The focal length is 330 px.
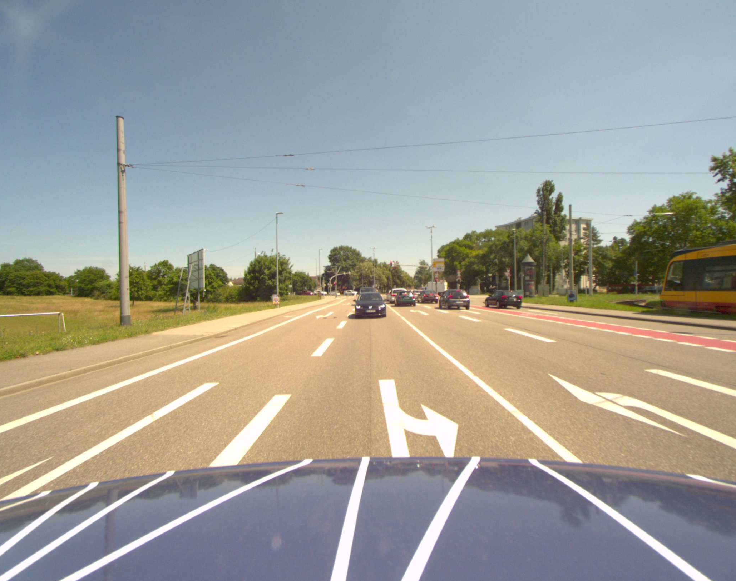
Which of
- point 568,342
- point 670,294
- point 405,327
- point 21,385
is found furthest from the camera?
point 670,294

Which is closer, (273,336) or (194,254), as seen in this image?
(273,336)

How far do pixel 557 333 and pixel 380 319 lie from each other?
350 inches

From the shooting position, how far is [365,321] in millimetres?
17423

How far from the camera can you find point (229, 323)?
56.1 feet

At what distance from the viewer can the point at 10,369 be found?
7366 mm

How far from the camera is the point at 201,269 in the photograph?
3394 centimetres

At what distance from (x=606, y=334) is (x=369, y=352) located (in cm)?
818

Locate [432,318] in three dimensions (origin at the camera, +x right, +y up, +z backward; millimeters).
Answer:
(3448, -1517, -17428)

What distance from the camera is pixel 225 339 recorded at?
12754 millimetres

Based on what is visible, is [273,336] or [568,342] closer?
[568,342]

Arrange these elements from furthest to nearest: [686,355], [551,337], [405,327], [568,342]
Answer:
[405,327] > [551,337] > [568,342] > [686,355]

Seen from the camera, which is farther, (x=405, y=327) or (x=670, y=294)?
(x=670, y=294)

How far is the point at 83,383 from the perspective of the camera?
6565 mm

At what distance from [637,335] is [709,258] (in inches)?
359

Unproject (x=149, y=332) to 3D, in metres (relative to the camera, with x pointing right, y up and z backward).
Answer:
(-8.77, -1.70, -12.94)

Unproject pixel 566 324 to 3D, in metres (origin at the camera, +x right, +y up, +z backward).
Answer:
(8.39, -1.47, -13.85)

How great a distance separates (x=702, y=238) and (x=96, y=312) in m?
105

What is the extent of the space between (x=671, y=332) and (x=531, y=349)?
706 cm

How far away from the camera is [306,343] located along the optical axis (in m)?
10.9

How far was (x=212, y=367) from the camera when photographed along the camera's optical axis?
767 cm

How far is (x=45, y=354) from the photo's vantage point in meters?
8.72

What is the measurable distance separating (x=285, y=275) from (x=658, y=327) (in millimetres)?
61073
